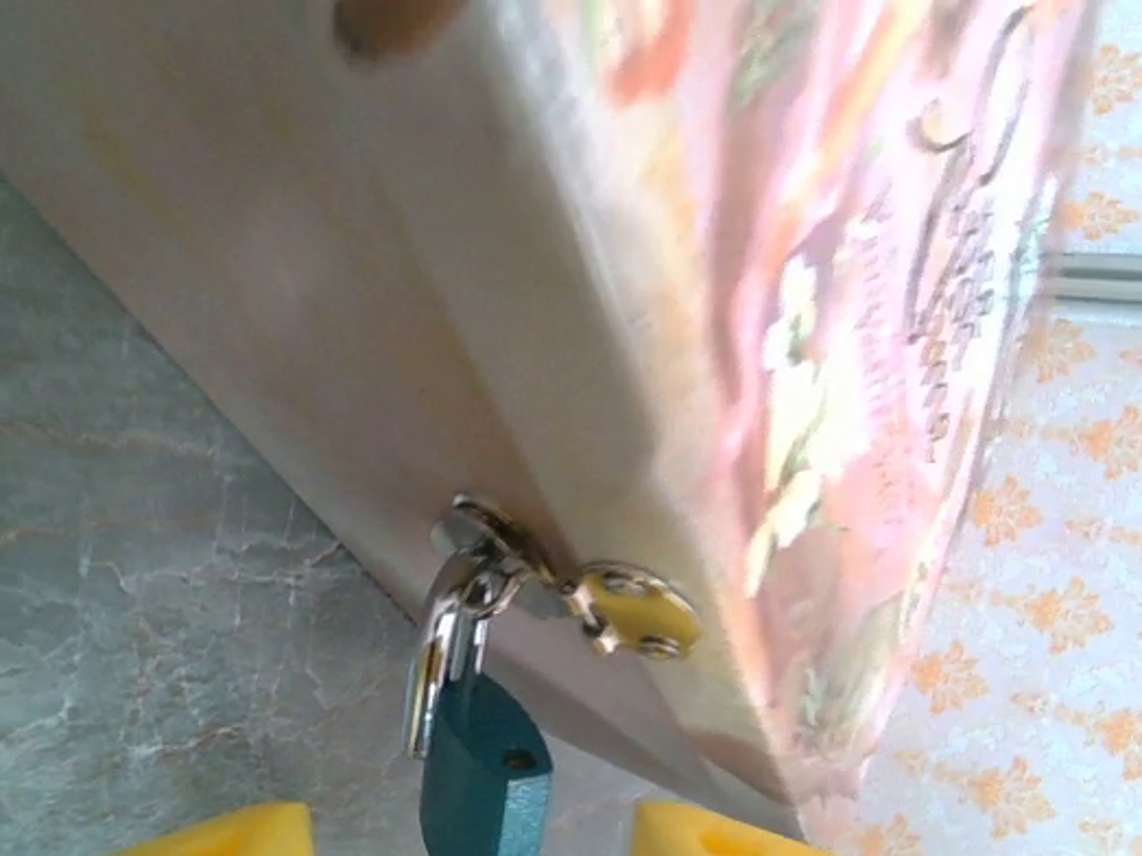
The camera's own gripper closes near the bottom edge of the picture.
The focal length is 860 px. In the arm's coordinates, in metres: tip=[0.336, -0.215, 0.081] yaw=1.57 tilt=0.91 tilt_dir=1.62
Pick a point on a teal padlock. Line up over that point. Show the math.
Teal padlock: pixel (485, 776)
Spot straight below the gripper: (118, 642)
Offset right in the picture ≈ 0.011 m
Offset up in the picture ≈ -0.001 m
Picture right, in the arm's axes = (cos(yaw), sin(yaw)) = (cos(1.57), sin(1.57)) = (0.001, 1.000)
Picture up, in the arm's axes = (-sin(yaw), cos(yaw)) = (-1.000, 0.001)
Move = offset right × picture right + offset up × picture up = 0.011 × (0.001, 1.000) + (-0.001) × (-1.000, 0.001) = (0.001, 0.011) m
New position = tip + move = (0.336, -0.215) + (0.001, 0.011) = (0.337, -0.204) m
Length of the move = √(0.001² + 0.011²) = 0.011 m
Lined up before moving (within 0.02 m)? 0.011 < 0.02, so yes
